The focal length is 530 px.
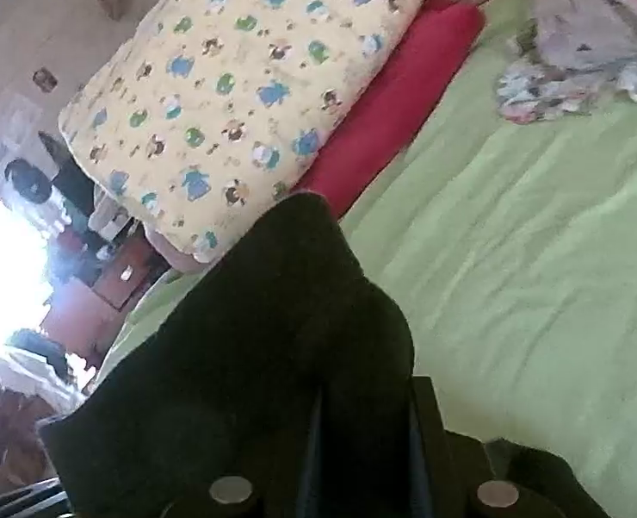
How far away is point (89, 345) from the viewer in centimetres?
270.8

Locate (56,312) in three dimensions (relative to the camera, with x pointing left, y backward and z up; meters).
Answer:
(1.456, -2.676, -0.295)

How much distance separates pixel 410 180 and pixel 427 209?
0.071 meters

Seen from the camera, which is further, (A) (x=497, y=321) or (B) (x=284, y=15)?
(B) (x=284, y=15)

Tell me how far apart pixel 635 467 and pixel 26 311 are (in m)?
4.570

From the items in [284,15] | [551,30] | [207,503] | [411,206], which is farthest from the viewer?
[284,15]

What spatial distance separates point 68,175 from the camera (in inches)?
111.41

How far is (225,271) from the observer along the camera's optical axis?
130mm

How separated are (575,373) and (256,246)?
205 millimetres

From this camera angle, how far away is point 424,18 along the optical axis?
63.4cm

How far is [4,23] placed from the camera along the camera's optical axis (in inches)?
98.36

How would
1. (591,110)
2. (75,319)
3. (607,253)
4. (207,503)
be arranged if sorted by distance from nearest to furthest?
(207,503), (607,253), (591,110), (75,319)

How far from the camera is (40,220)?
302.3 centimetres

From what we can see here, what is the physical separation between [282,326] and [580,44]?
38.9 centimetres

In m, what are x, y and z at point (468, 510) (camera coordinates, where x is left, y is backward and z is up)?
(-0.023, -0.075, -0.040)

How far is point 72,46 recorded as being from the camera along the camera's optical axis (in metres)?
2.730

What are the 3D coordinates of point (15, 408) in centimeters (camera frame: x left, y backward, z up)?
(289.1, -429.0, -139.7)

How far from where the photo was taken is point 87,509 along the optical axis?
131 mm

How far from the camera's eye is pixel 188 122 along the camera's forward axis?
24.06 inches

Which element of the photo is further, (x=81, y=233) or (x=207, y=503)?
(x=81, y=233)

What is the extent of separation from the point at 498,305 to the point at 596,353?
88mm

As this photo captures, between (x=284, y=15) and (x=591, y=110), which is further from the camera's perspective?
(x=284, y=15)

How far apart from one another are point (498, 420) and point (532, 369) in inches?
1.37
